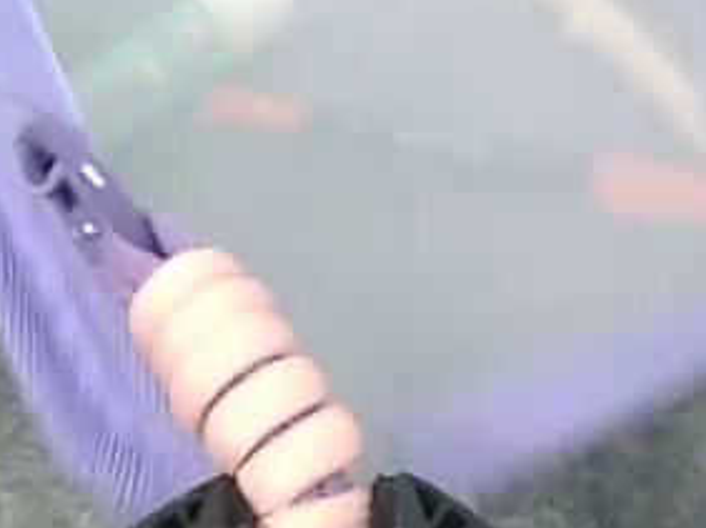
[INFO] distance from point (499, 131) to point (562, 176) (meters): 0.02
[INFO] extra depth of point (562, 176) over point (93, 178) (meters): 0.11
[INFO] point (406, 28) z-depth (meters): 0.28
